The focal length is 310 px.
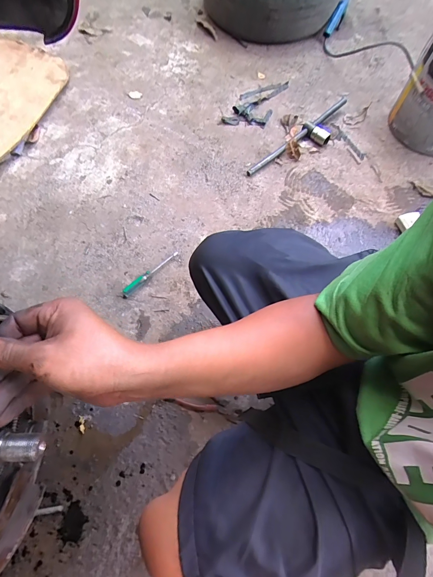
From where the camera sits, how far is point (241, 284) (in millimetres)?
489

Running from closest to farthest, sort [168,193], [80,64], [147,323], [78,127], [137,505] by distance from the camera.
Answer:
1. [137,505]
2. [147,323]
3. [168,193]
4. [78,127]
5. [80,64]

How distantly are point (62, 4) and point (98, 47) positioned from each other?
1259 mm

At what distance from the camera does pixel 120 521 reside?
629mm

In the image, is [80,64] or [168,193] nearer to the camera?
[168,193]

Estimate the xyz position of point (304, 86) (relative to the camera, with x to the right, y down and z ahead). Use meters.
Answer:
(0.331, -0.761, 1.150)

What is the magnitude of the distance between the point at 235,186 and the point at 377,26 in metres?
1.025

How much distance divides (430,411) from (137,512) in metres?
0.609

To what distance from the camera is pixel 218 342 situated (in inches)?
11.23

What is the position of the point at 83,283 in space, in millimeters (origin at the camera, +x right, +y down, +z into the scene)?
(-364, -12, 835)

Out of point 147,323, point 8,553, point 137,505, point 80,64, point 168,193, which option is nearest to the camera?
point 8,553

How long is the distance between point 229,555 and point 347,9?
182.2 cm

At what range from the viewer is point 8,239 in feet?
2.872

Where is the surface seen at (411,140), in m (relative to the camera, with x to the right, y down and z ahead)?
(0.642, -0.487, 1.009)

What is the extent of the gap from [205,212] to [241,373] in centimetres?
70.0

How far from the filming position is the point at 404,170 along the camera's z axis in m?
0.993

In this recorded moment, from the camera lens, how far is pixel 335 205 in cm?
94.1

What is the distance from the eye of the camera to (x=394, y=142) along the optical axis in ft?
3.397

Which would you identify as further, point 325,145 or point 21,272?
point 325,145

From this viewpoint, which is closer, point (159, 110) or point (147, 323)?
point (147, 323)

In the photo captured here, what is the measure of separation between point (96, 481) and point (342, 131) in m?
1.233

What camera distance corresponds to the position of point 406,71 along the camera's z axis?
1181mm

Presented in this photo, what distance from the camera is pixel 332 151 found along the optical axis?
3.370ft
